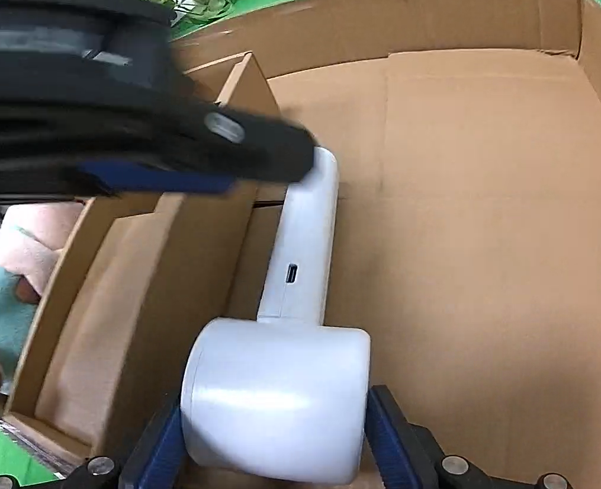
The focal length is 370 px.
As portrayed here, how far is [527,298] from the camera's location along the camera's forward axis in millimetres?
145

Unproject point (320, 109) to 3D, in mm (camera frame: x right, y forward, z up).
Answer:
(17, 281, 110)

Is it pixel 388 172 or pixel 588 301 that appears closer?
pixel 588 301

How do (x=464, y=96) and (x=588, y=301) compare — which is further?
(x=464, y=96)

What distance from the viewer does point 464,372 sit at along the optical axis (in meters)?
0.140

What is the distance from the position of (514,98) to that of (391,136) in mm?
102

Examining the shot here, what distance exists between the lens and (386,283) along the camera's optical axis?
177 mm

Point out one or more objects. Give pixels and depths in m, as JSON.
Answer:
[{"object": "open cardboard box", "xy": [512, 255], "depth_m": 0.160}]

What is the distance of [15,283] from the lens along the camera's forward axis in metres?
0.156

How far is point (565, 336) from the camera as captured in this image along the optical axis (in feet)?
0.422

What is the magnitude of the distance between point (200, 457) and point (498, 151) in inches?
8.78

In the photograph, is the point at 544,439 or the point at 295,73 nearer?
the point at 544,439

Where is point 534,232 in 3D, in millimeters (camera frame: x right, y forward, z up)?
(122, 162, 11)

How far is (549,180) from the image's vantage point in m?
0.174

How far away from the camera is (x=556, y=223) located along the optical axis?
0.159 metres

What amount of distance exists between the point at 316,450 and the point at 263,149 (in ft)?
0.282

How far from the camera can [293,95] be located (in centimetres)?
30.7

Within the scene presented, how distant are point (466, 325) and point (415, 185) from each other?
0.292ft
